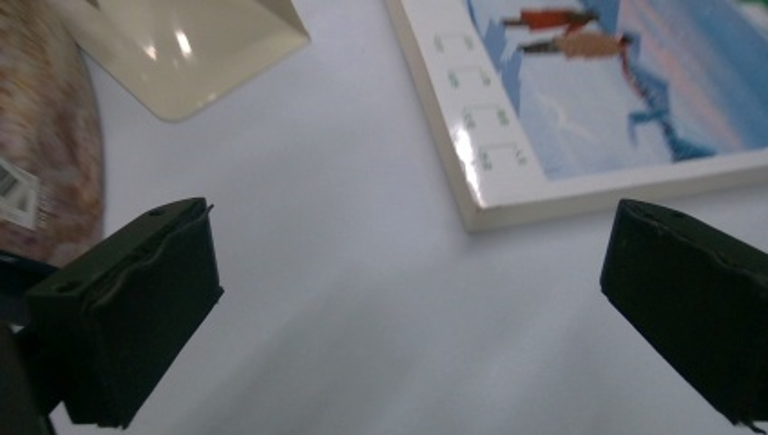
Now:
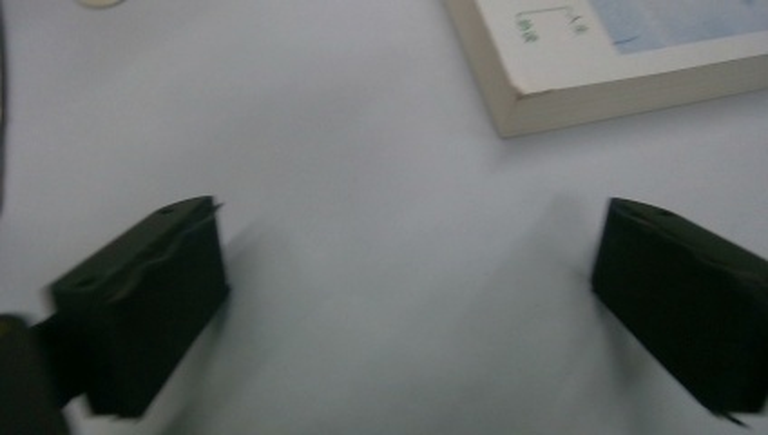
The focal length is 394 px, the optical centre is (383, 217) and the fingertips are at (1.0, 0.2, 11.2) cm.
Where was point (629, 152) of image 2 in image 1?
[562, 246]
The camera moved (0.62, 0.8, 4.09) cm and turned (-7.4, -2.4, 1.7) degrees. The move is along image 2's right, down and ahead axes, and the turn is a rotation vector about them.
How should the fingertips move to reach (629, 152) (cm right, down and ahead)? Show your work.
In image 1: (562, 246)
Lens distortion: small
With the camera's turn undone = (562, 246) rotated by (7.4, 2.4, -1.7) degrees = (582, 189)
Disparity in x = 582 - 629 = -47 px
Pixels from centre = 582 - 383 = 199 px
Depth = (focal length * move right - pixels from centre * move ahead) / disparity = (394 * 0.62 - 199 * 4.09) / (-47) = (244.28 - 813.91) / (-47) = -569.63 / (-47) = 12.1 cm
Right of the camera = (x - centre x) * depth / focal length = (629 - 383) * 12.1 / 394 = 7.6 cm
Down from the camera = (y - centre y) * depth / focal length = (152 - 217) * 12.1 / 394 = -2.0 cm
From the fingertips = (right, down, depth) - fingertips = (7.6, -2.0, 12.1) - (1.0, 0.2, 11.2) = (6.6, -2.2, 0.9) cm
Between the fingers? no
